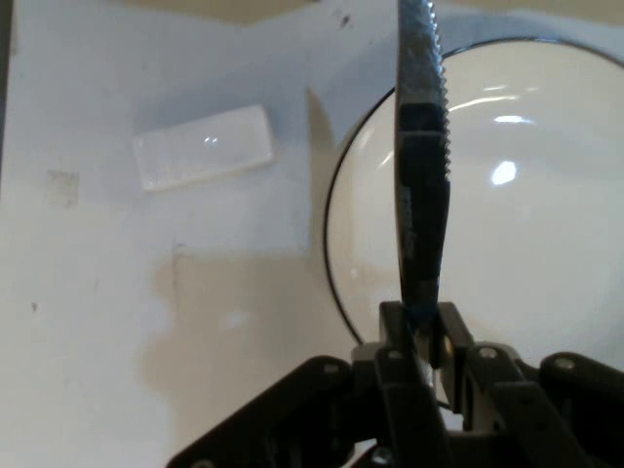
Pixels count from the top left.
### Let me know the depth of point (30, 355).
34.4cm

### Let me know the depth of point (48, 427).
34.4cm

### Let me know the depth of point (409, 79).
15.3cm

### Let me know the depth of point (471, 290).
31.9cm

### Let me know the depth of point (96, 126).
33.4cm

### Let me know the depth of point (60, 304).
34.1cm

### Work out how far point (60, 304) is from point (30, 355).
3.5cm

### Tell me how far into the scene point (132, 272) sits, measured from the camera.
33.6cm

